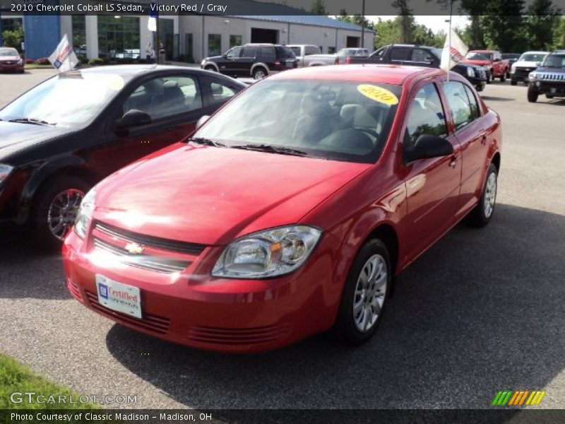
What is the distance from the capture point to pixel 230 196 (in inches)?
134

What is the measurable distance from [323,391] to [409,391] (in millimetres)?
451

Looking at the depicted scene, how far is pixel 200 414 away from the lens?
2.95 metres

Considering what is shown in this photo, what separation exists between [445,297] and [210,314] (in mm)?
2118

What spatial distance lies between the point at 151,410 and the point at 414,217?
2.12 m

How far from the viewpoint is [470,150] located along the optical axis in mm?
5180

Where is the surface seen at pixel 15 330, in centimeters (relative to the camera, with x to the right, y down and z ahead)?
(-169, 75, 380)

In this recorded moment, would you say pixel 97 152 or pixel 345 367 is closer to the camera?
pixel 345 367

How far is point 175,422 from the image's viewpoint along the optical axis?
2.90m

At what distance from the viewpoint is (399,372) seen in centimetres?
336

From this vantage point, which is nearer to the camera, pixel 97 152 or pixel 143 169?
pixel 143 169

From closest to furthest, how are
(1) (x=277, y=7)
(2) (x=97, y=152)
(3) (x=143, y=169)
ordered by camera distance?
(3) (x=143, y=169)
(2) (x=97, y=152)
(1) (x=277, y=7)

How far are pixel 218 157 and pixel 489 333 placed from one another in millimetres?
2097

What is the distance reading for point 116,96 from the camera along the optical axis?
5797 mm

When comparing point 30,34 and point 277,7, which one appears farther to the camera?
point 277,7

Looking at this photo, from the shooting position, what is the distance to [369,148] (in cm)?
393

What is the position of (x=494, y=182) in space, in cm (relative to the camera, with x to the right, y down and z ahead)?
(221, -31, 628)

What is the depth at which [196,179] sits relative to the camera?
3641 millimetres

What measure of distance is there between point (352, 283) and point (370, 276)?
29cm

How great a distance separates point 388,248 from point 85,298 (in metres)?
1.89

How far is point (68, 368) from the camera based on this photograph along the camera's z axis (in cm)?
335

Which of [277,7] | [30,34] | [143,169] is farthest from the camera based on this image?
[277,7]

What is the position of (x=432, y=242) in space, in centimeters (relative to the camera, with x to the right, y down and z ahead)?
(114, 23, 459)
